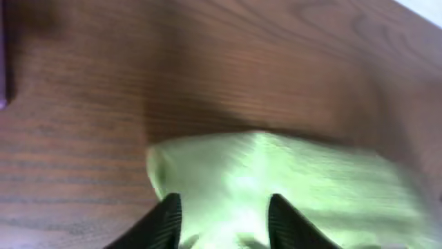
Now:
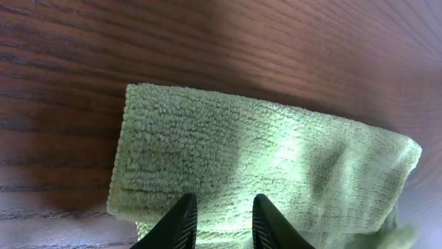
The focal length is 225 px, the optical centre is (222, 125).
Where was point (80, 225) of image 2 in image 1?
[112, 190]
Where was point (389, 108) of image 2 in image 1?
[338, 116]
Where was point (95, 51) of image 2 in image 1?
[118, 99]
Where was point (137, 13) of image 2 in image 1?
[138, 78]
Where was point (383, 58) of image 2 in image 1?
[323, 80]
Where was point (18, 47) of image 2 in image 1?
[84, 102]
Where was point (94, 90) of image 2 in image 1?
[118, 119]
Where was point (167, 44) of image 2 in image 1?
[155, 92]
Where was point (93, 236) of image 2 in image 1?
[119, 197]
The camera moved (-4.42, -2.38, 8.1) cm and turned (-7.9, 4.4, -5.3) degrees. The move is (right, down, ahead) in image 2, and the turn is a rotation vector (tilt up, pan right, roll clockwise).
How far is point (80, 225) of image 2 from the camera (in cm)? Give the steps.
In image 1: (112, 190)
Lens distortion: small
Without the rotation = (112, 190) rotated by (7.9, -4.4, 5.3) degrees = (89, 148)
Parallax in y = 148 - 225 = -77 px
Pixels from centre = 148 - 125 = 23 px
Depth = (focal length * move down - pixels from centre * move ahead) / parallax = (225 * (-2.38) - 23 * 8.1) / (-77) = (-535.5 - 186.3) / (-77) = -721.8 / (-77) = 9.4 cm
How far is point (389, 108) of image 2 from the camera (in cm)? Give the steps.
In image 1: (338, 116)
Lens distortion: small
Without the rotation = (338, 116) rotated by (7.9, -4.4, 5.3) degrees = (320, 95)
Parallax in x = 320 - 389 = -69 px
Pixels from centre = 320 - 222 = 98 px
Depth = (focal length * move right - pixels from centre * move ahead) / parallax = (225 * (-4.42) - 98 * 8.1) / (-69) = (-994.5 - 793.8) / (-69) = -1788.3 / (-69) = 25.9 cm
